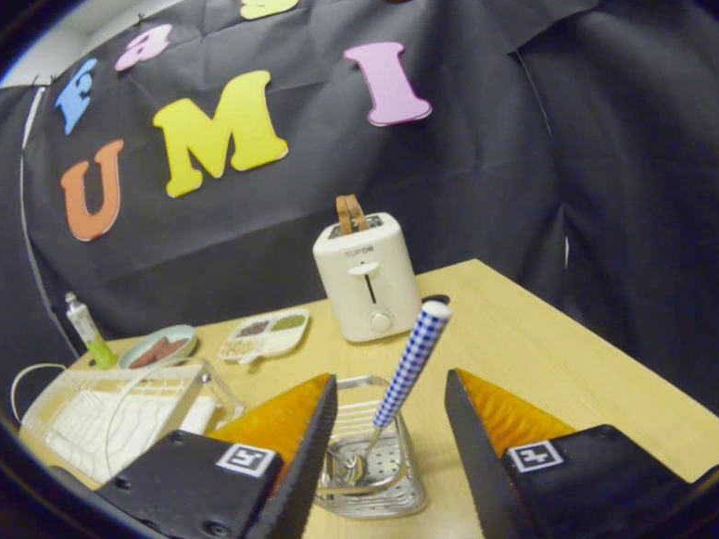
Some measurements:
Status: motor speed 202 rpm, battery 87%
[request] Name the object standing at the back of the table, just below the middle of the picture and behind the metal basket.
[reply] It is a white toaster.
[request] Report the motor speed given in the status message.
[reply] 202 rpm
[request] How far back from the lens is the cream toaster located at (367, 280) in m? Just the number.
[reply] 0.382
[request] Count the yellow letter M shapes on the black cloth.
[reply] One
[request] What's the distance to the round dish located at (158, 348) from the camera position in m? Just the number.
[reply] 0.512
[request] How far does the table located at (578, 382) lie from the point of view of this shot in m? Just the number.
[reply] 0.205
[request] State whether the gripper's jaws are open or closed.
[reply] Open
